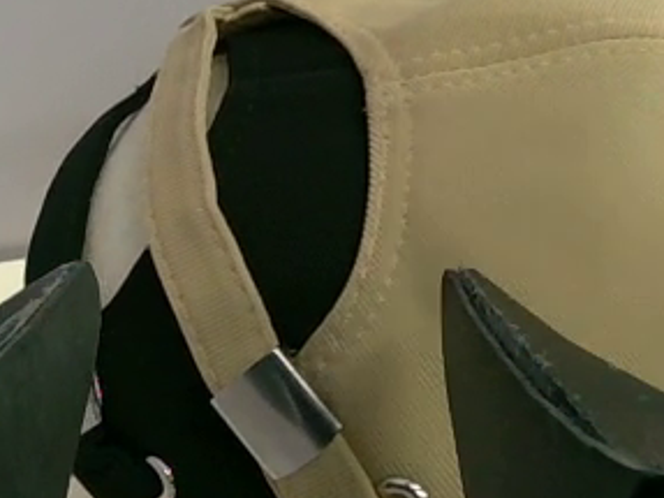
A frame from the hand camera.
Checking: how far is the surface at 214,325 from my camera right now? Round it. Spell it out. Answer: six inches
What distance is the surface at 500,330 from the camera at? Round it. Spell it out. Answer: five inches
What's the distance to the surface at 318,466 from the camera position? Round it. Spell it out. Answer: six inches
Which is closer: the surface at 322,478, the surface at 470,413? Answer: the surface at 470,413
does the camera sit more than 9 inches from the surface at 526,142
Answer yes or no. Answer: no
How far is the surface at 19,144 from where the picture was taken? Round it. Spell it out. Answer: twenty-two inches
